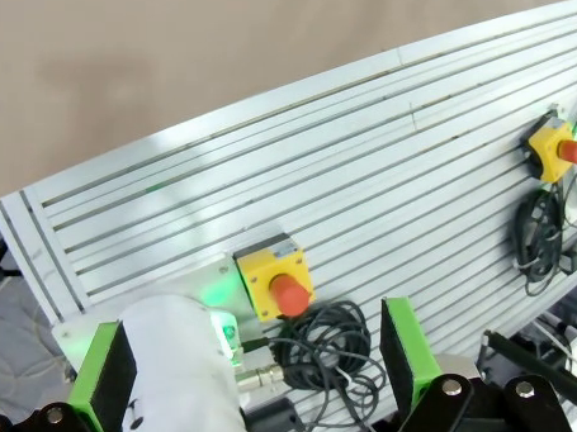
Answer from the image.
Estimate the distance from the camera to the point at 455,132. Roughly 0.628 metres.
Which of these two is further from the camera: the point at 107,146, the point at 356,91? It would be the point at 356,91.
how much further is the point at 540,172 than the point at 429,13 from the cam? About 0.293 metres.
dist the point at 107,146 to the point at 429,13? 0.322 metres
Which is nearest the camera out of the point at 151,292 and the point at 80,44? It's the point at 80,44.
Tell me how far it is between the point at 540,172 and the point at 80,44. The distance is about 0.706 metres.
